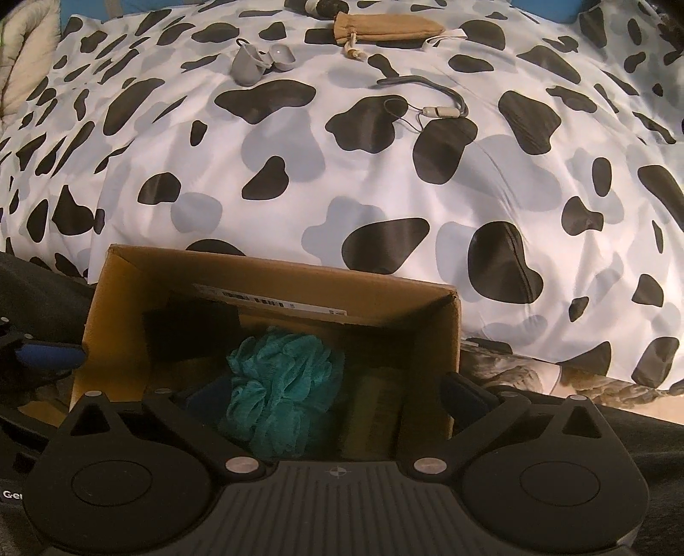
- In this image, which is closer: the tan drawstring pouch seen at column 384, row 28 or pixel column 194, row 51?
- Between the tan drawstring pouch seen at column 384, row 28 and pixel column 194, row 51, the lens is nearest to the tan drawstring pouch seen at column 384, row 28.
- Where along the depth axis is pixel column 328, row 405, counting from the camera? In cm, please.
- The camera is separated from pixel column 328, row 405 by 25.8cm.
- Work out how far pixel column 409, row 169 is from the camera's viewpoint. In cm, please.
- Pixel column 409, row 169 appears at a camera distance of 22.6cm.
